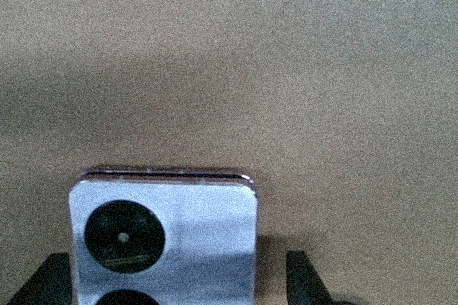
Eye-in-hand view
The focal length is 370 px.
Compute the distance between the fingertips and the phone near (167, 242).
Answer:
The Euclidean distance from the gripper fingertips to the phone near (167, 242) is 3.2 cm.
